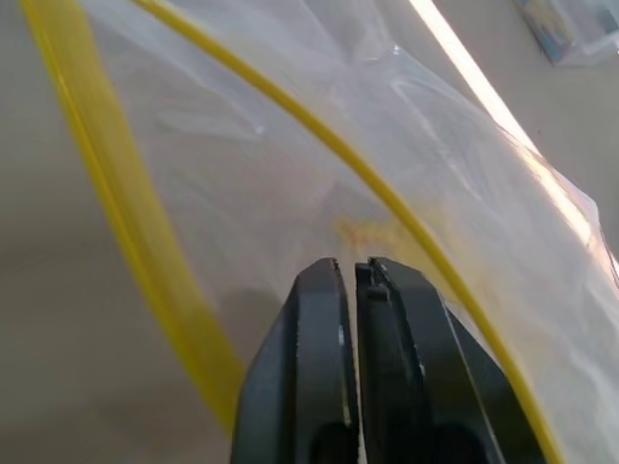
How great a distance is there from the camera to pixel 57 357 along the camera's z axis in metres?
0.100

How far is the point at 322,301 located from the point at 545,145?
268 mm

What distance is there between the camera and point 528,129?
28.7cm

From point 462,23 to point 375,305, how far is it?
269 mm

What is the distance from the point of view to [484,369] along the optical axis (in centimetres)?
6.6

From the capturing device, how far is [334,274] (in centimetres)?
8.5

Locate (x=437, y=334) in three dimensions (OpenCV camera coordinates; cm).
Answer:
(1.8, 1.4, 6.8)

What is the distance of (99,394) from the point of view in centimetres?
10.0

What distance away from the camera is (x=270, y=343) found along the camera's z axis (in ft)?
0.227

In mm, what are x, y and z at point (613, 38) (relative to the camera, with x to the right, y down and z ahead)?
(222, -142, 345)

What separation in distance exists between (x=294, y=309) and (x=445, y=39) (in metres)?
0.244

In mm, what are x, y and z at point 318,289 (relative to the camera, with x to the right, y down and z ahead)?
(1, 9, 78)

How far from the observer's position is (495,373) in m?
0.066

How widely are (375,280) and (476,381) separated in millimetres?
28

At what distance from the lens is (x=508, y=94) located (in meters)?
0.291

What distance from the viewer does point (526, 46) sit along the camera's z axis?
344mm
